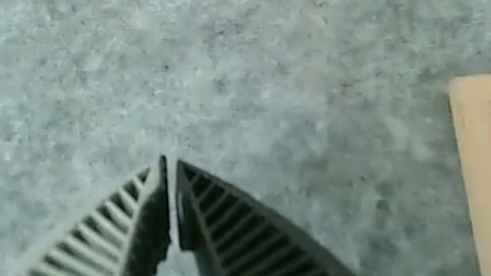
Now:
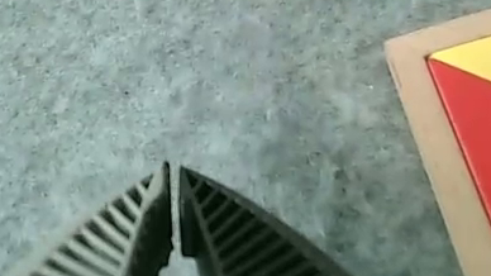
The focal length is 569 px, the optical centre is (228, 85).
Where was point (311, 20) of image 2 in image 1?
[376, 34]
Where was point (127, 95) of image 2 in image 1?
[167, 69]
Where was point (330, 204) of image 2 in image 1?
[368, 234]
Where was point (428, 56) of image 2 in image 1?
out of view
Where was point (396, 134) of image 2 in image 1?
[446, 175]
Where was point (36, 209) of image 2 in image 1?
[54, 170]
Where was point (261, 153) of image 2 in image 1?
[302, 164]
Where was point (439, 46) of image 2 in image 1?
out of view
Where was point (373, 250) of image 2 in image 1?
out of view
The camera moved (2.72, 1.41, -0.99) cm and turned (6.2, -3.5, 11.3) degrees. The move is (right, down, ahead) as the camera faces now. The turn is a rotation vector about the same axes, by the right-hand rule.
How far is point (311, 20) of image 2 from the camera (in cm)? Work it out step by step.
Match in image 1: (376, 34)
Lens distortion: small
Without the rotation = (376, 34) rotated by (-6.2, 3.5, -11.3) degrees = (405, 63)
Shift in x = 405 - 311 = 94 px
Pixels from centre = 405 - 228 = 177 px
Depth = (focal length * move right - pixels from centre * move ahead) / shift = (569 * 2.72 - 177 * (-0.99)) / 94 = (1547.68 - (-175.23)) / 94 = 1722.91 / 94 = 18.3 cm
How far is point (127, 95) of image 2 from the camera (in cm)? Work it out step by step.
Match in image 1: (167, 69)
Lens distortion: small
Without the rotation = (167, 69) rotated by (-6.2, 3.5, -11.3) degrees = (206, 139)
Shift in x = 206 - 127 = 79 px
Pixels from centre = 206 - 228 = -22 px
Depth = (focal length * move right - pixels from centre * move ahead) / shift = (569 * 2.72 - (-22) * (-0.99)) / 79 = (1547.68 - 21.78) / 79 = 1525.9 / 79 = 19.3 cm
